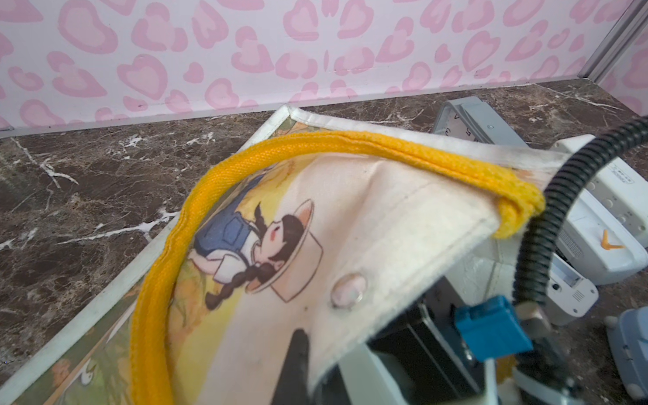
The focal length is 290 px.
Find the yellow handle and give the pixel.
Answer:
(172, 261)

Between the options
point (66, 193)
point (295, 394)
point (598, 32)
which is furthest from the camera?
point (598, 32)

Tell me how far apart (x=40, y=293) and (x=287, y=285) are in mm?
358

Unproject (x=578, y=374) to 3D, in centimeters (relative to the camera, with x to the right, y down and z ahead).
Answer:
(24.8, 15.6, 31.2)

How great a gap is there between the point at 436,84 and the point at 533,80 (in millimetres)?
213

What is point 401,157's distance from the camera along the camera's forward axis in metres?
0.113

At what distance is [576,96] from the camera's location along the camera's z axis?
1.936ft

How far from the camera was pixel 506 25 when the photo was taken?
21.04 inches

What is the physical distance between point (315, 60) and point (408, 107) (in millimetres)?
188

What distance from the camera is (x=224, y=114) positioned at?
0.492 m

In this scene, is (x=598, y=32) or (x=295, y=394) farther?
(x=598, y=32)

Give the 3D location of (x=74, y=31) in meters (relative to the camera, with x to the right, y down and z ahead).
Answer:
(-0.355, -0.228, 0.382)

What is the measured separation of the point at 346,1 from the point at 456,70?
0.278 meters

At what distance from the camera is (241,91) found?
20.14 inches

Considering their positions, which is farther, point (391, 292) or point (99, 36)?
point (99, 36)

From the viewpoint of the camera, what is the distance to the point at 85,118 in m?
0.481

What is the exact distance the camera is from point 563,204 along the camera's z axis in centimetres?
10.1

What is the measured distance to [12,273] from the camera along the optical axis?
319 millimetres
